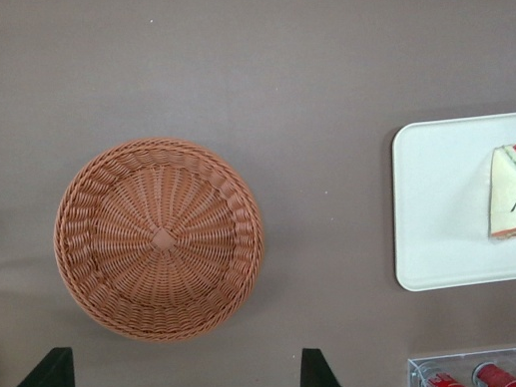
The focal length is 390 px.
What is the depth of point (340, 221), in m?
0.609
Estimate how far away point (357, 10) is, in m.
0.558
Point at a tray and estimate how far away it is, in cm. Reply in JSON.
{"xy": [436, 204], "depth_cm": 61.0}
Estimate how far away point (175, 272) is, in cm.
59.5
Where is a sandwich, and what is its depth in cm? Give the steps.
Pixel: (514, 179)
Endpoints: (512, 146), (512, 236)
Span in pixels = 236 − 146 = 90 px
True span ≈ 14.0 cm
Distance = focal length × true span / span in pixels = 390 × 14.0 / 90 = 60.7 cm
